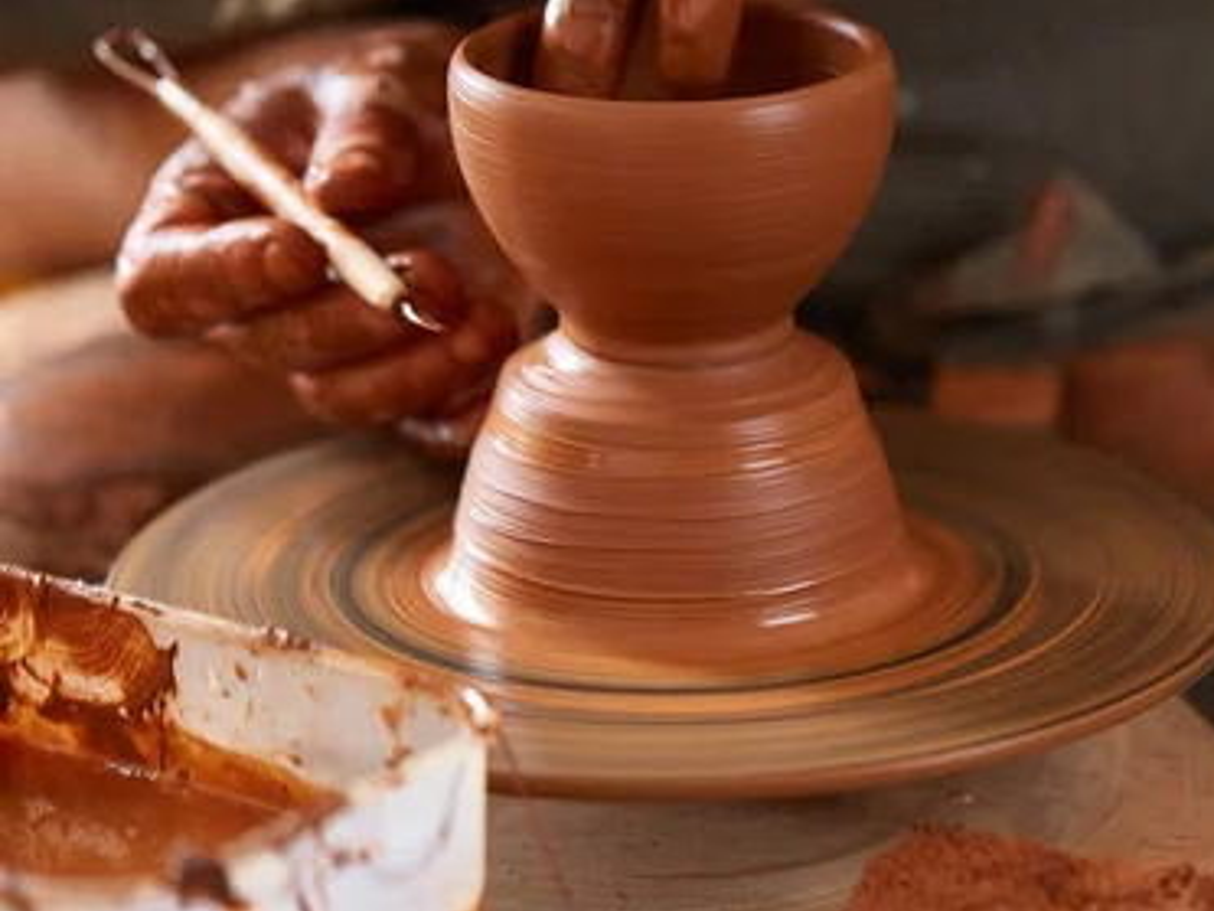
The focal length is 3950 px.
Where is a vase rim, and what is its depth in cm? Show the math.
Pixel: (686, 106)
Endpoints: (451, 73), (889, 60)
Apparent span = sqrt((889 - 451)**2 + (73 - 60)**2) = 438 px
Physical span ~ 11.4 cm
Depth = focal length * physical span / apparent span = 3950 * 11.4 / 438 = 102.8 cm
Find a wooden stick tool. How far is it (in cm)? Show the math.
Pixel: (259, 174)
Endpoints: (106, 34), (445, 331)
Apparent span = sqrt((445 - 106)**2 + (331 - 34)**2) = 451 px
Physical span ~ 12.7 cm
Depth = focal length * physical span / apparent span = 3950 * 12.7 / 451 = 111.2 cm
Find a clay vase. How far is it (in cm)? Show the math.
Pixel: (677, 373)
Endpoints: (677, 674), (755, 8)
Apparent span = sqrt((755 - 677)**2 + (674 - 8)**2) = 671 px
Physical span ~ 17.5 cm
Depth = focal length * physical span / apparent span = 3950 * 17.5 / 671 = 103.0 cm
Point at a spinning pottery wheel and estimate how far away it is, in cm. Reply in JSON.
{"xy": [719, 478], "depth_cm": 102.9}
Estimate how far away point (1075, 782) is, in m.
1.076
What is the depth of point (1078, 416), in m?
1.270
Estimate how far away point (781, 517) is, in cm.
103.6
